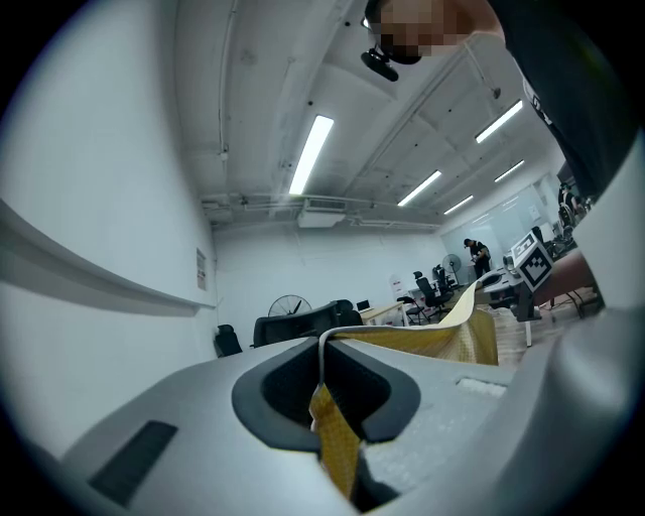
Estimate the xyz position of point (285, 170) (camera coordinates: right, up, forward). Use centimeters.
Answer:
(-62.2, 148.4, 228.7)

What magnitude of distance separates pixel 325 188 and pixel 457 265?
583.1cm

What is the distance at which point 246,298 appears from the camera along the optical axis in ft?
8.436

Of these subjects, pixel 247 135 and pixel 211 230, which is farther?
pixel 211 230

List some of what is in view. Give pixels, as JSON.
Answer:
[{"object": "cloth", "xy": [334, 443]}]

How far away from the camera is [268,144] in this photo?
1769 mm

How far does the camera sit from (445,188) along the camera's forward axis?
445.8cm

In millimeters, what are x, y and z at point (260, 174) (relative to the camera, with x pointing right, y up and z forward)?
(-1032, 1406, 2221)

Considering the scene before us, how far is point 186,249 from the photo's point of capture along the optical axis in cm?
142.7

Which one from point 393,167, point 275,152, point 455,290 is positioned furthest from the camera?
point 455,290

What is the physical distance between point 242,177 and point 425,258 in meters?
6.307

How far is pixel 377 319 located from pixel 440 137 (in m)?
4.641

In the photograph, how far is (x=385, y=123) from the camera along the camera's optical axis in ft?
6.375

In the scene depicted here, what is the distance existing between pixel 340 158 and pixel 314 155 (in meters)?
1.155

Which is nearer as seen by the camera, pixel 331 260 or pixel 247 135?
pixel 247 135

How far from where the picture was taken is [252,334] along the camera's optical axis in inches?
94.42

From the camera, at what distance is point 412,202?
16.046ft

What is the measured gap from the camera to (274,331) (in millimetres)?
497
